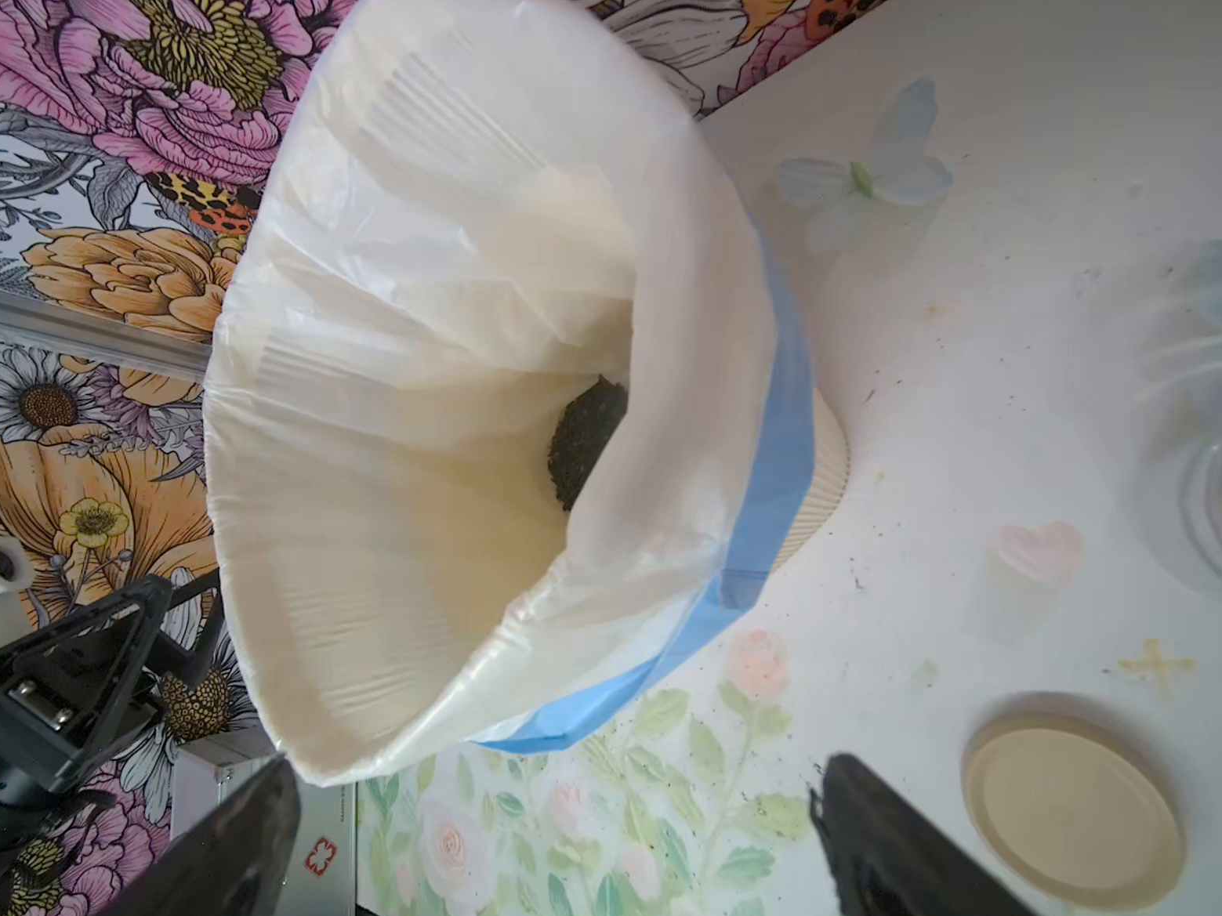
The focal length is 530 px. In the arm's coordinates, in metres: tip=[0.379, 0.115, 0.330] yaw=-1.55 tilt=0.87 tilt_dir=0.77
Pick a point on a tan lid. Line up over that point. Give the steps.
Tan lid: pixel (1071, 811)
Spot straight below the gripper: (874, 616)
Offset right in the picture: about 0.085 m
Offset up in the picture: about -0.084 m
Picture right, in the arm's axes = (cos(yaw), sin(yaw)) = (cos(-1.55), sin(-1.55)) = (0.021, -1.000)
Picture up, in the arm's axes = (-sin(yaw), cos(yaw)) = (1.000, 0.021)
Move = offset right * picture right + offset up * picture up = 0.085 * (0.021, -1.000) + (-0.084) * (1.000, 0.021) = (-0.082, -0.087) m
Target = tip + move = (0.379, 0.115) + (-0.082, -0.087) = (0.297, 0.028) m
Distance to move = sqrt((-0.082)^2 + (-0.087)^2) = 0.120 m
Lined up before the move (within 0.02 m)? 0.120 >= 0.02, so no
